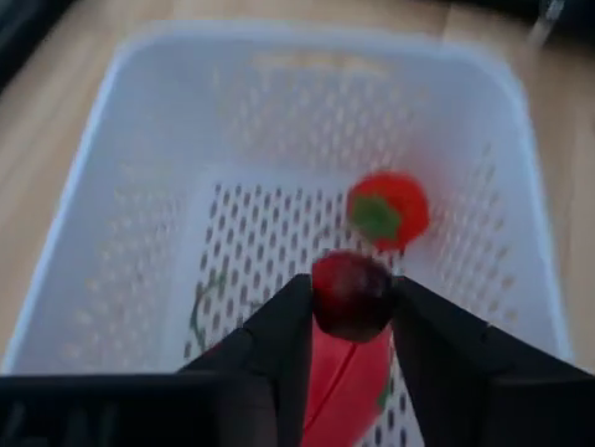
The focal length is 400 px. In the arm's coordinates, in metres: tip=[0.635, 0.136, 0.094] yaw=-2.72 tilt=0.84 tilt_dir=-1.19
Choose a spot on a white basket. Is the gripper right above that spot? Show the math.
White basket: pixel (114, 236)
Spot straight below the gripper: (352, 297)
Offset right in the picture: about -0.085 m
Offset up in the picture: about 0.033 m
Picture right, in the arm's axes = (cos(yaw), sin(yaw)) = (cos(-2.72), sin(-2.72)) = (-0.912, -0.409)
Picture up, in the arm's axes = (-sin(yaw), cos(yaw)) = (0.409, -0.912)
Move = offset right * picture right + offset up * picture up = -0.085 * (-0.912, -0.409) + 0.033 * (0.409, -0.912) = (0.091, 0.005) m
Target = tip + move = (0.635, 0.136) + (0.091, 0.005) = (0.726, 0.141) m
Distance to move = sqrt(0.091^2 + 0.005^2) = 0.091 m
Lined up (within 0.02 m)? 0.091 >= 0.02, so no
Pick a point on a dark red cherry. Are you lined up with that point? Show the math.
Dark red cherry: pixel (351, 294)
Spot straight below the gripper: (352, 297)
Offset right in the picture: about -0.002 m
Offset up in the picture: about -0.004 m
Picture right, in the arm's axes = (cos(yaw), sin(yaw)) = (cos(-2.72), sin(-2.72)) = (-0.912, -0.409)
Picture up, in the arm's axes = (-sin(yaw), cos(yaw)) = (0.409, -0.912)
Move = offset right * picture right + offset up * picture up = -0.002 * (-0.912, -0.409) + (-0.004) * (0.409, -0.912) = (0.000, 0.004) m
Target = tip + move = (0.635, 0.136) + (0.000, 0.004) = (0.635, 0.140) m
Distance to move = sqrt(0.000^2 + 0.004^2) = 0.004 m
Lined up (within 0.02 m)? 0.004 < 0.02, so yes
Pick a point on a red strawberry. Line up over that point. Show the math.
Red strawberry: pixel (388, 207)
Spot straight below the gripper: (352, 297)
Offset right in the picture: about 0.026 m
Offset up in the picture: about 0.061 m
Picture right, in the arm's axes = (cos(yaw), sin(yaw)) = (cos(-2.72), sin(-2.72)) = (-0.912, -0.409)
Picture up, in the arm's axes = (-sin(yaw), cos(yaw)) = (0.409, -0.912)
Move = offset right * picture right + offset up * picture up = 0.026 * (-0.912, -0.409) + 0.061 * (0.409, -0.912) = (0.001, -0.066) m
Target = tip + move = (0.635, 0.136) + (0.001, -0.066) = (0.636, 0.070) m
Distance to move = sqrt(0.001^2 + (-0.066)^2) = 0.066 m
Already lined up (within 0.02 m)? 0.066 >= 0.02, so no
